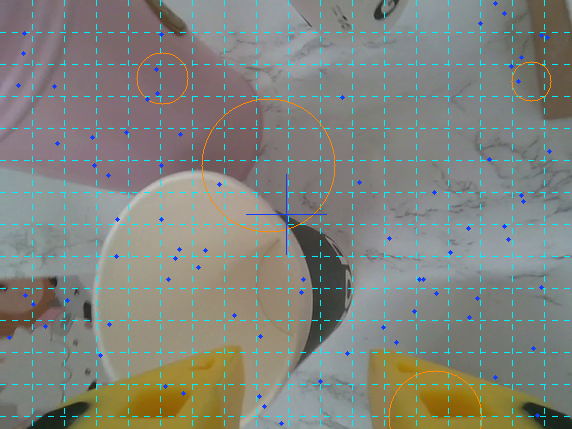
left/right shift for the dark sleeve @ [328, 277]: 0.4 inches to the right
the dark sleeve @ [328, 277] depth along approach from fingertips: 2.5 inches
